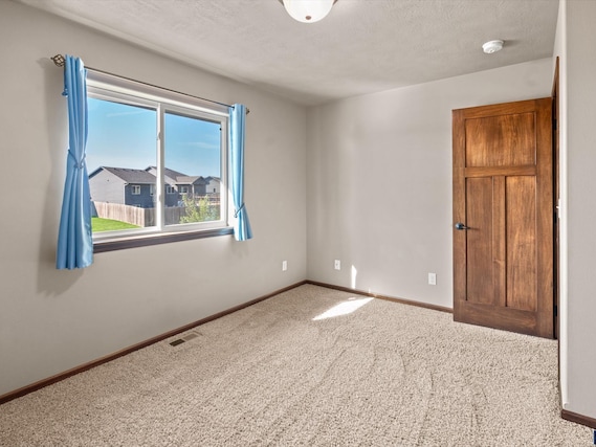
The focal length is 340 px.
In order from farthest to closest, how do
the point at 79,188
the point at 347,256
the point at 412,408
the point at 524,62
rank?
the point at 347,256 > the point at 524,62 > the point at 79,188 > the point at 412,408

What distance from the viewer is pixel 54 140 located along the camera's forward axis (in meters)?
2.39

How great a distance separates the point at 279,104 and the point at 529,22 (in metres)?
2.65

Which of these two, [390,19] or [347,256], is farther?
[347,256]

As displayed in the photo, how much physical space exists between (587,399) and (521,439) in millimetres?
455

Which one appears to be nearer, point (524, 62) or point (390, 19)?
point (390, 19)

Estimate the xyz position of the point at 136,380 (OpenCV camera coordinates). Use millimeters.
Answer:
(-1116, 1087, 2406)

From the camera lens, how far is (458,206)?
131 inches

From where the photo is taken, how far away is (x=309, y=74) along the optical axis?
344 cm

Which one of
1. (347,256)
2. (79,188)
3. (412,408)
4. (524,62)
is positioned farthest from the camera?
(347,256)

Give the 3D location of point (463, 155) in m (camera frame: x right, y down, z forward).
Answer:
(1.59, -0.66, 3.27)

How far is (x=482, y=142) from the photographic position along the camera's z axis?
3.16m

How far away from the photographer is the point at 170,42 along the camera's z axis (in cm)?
273

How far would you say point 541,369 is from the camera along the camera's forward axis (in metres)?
2.42

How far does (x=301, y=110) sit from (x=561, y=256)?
3483 mm

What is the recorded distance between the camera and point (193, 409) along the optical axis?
206 centimetres

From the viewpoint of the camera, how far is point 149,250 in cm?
297

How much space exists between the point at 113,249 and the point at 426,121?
326cm

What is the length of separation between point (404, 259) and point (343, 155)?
1.51m

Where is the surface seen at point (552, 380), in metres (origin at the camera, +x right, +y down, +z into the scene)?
(1.70, 1.05, 2.26)

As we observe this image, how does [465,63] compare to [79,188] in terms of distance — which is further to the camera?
[465,63]

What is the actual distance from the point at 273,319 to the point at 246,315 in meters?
0.32

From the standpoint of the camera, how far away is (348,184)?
4.37m
